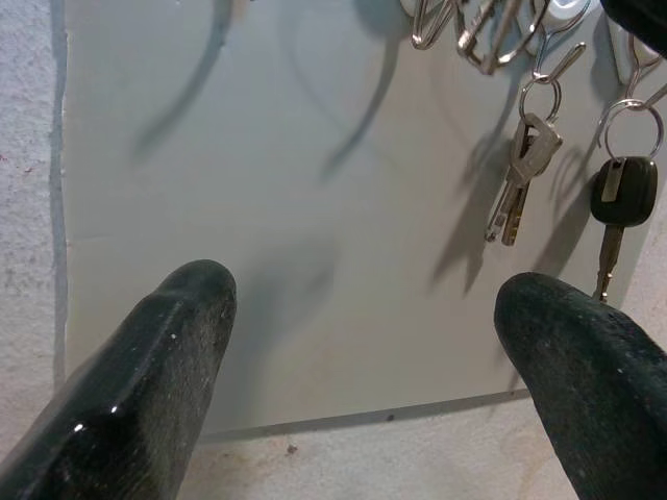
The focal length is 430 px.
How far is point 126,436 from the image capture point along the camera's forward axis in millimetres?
56

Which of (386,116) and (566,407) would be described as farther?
(386,116)

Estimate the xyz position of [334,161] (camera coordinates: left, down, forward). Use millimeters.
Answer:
(1, -34, 162)

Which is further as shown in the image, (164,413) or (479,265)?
(479,265)

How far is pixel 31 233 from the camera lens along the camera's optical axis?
0.431 feet

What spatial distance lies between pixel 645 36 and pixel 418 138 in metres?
0.084

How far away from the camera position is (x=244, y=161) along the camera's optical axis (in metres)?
0.149

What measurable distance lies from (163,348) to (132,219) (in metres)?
0.091

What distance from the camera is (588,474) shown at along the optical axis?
71 millimetres

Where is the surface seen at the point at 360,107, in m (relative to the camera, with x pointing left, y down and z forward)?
(-0.009, -0.054, 0.160)

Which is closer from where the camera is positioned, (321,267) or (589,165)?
(321,267)

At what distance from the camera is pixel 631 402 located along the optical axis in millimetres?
61

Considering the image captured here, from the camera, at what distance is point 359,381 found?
20.2 centimetres

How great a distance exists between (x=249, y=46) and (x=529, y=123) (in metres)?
0.122

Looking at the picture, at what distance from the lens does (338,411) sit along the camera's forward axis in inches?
7.98

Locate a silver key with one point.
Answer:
[518, 178]

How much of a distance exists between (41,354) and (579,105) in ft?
0.813

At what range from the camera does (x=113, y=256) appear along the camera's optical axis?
0.142m

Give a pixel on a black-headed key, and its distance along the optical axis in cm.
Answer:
(623, 189), 20.5 cm
